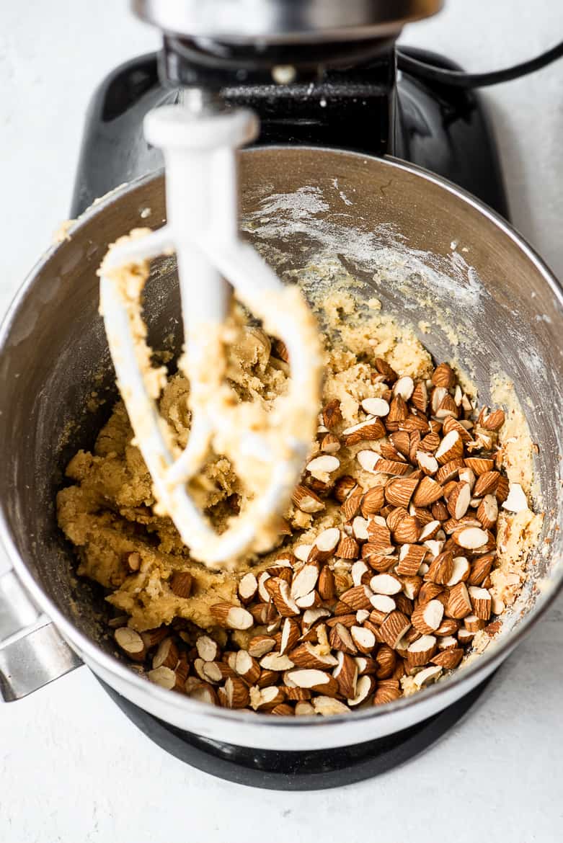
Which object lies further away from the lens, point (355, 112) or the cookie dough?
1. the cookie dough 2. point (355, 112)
1. the cookie dough
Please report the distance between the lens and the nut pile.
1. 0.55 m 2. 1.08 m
1. 0.55 m
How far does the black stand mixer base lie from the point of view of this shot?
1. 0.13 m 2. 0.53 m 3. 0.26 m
2. 0.53 m
